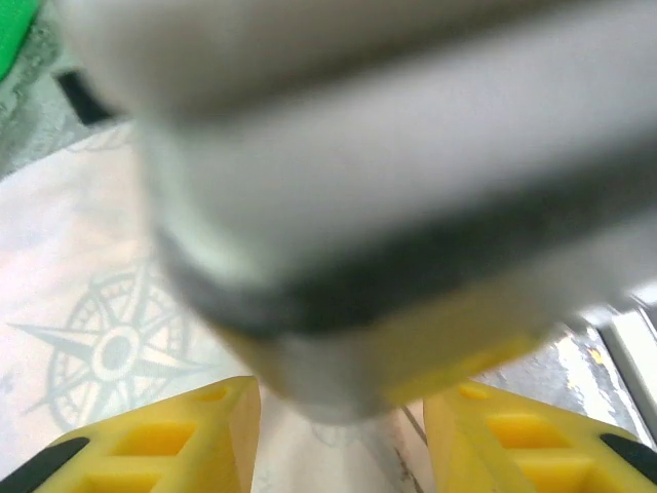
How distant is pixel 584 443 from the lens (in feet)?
0.199

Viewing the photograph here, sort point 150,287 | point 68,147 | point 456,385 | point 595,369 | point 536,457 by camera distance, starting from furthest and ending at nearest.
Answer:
1. point 68,147
2. point 150,287
3. point 595,369
4. point 456,385
5. point 536,457

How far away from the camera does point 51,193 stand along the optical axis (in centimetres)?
24.3

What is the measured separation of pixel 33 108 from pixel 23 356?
208 millimetres

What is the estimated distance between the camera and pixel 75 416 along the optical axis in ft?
0.546

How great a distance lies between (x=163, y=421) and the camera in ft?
0.231

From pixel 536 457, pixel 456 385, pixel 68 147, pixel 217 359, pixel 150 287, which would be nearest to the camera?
pixel 536 457

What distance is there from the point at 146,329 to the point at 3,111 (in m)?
0.260

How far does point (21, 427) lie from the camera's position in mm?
171

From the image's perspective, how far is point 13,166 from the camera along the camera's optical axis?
269 mm

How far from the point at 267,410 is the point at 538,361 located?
9.6 centimetres

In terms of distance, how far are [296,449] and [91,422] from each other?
90 mm

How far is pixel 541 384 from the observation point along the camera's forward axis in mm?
128

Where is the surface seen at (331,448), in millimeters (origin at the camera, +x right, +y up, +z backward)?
(-1, -68, -135)

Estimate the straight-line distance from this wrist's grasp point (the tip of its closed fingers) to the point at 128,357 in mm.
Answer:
121

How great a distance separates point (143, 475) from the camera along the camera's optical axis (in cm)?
5.8

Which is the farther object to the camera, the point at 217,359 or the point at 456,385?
the point at 217,359

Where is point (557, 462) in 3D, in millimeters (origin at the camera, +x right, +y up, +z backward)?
(32, -31, -57)

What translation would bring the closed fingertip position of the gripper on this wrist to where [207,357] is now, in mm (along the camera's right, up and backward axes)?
(-52, -10, -70)

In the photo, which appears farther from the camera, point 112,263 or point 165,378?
point 112,263

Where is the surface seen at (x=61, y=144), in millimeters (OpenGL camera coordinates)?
(-183, 69, -267)

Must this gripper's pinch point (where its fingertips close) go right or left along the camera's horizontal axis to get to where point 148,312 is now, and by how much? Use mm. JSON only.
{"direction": "left", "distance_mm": 85}

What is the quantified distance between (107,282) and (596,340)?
209 millimetres

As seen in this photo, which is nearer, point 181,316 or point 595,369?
point 595,369

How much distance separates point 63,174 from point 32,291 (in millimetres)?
82

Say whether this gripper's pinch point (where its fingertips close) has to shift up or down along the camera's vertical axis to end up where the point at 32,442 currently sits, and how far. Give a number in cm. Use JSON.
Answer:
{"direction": "down", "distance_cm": 4.6}

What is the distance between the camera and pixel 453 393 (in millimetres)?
80
